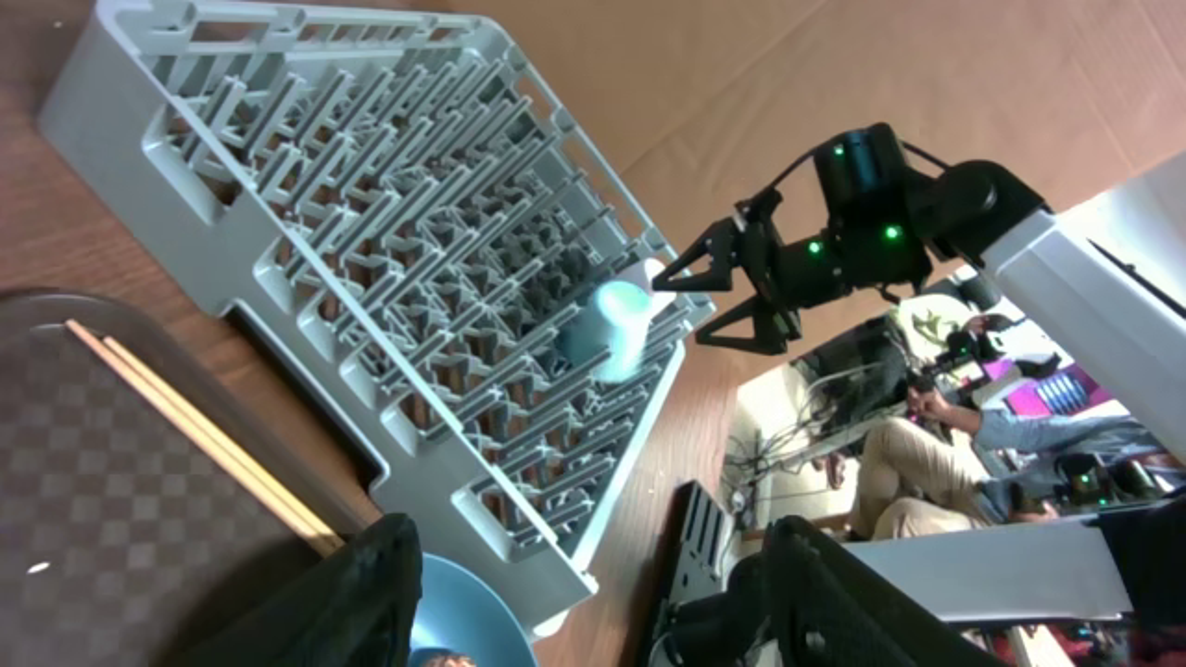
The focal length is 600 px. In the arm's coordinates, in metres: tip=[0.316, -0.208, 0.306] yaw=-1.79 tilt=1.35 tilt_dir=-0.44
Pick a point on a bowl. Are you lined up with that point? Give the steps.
Bowl: pixel (464, 623)
Where the gripper would land, going straight down: below the image
Error right in the image ≈ 0.164 m
Error up in the image ≈ 0.106 m
Image right, in the arm's axes = (cos(yaw), sin(yaw)) = (cos(-1.79), sin(-1.79)) = (-0.217, -0.976)
Image up, in the arm's axes = (-sin(yaw), cos(yaw)) = (0.976, -0.217)
Move = error right * image right + error up * image up = 0.164 * (-0.217, -0.976) + 0.106 * (0.976, -0.217) = (0.068, -0.183) m
Goal = tip + move = (0.316, -0.208) + (0.068, -0.183) = (0.384, -0.391) m
Length of the move = sqrt(0.068^2 + (-0.183)^2) = 0.195 m
Lined up (within 0.02 m)? 0.195 >= 0.02, so no
